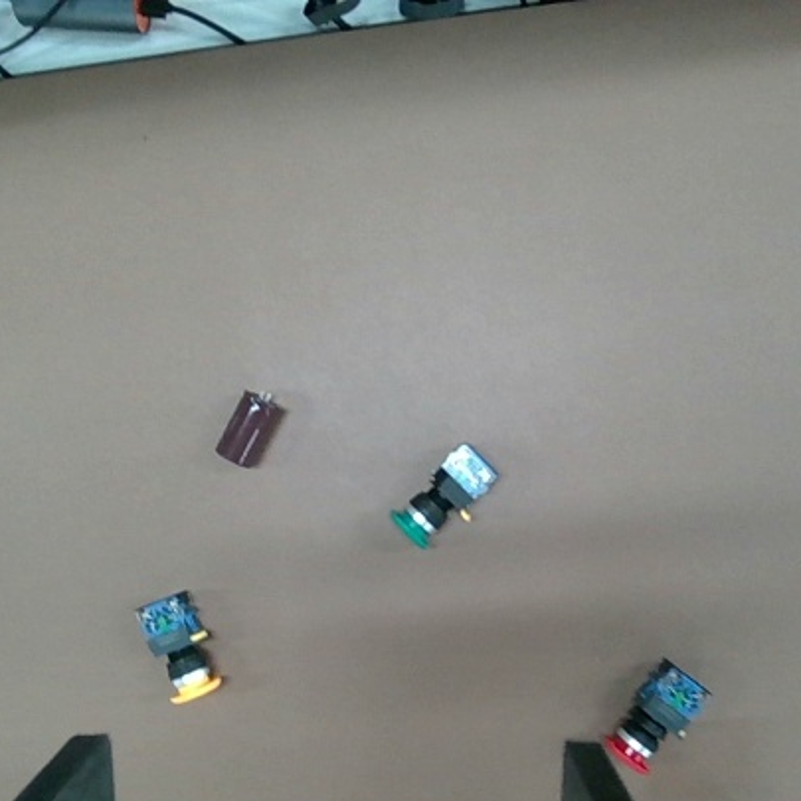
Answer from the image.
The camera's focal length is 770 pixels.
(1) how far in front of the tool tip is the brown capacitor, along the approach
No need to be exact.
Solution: Estimated 0.40 m.
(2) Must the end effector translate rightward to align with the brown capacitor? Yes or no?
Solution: no
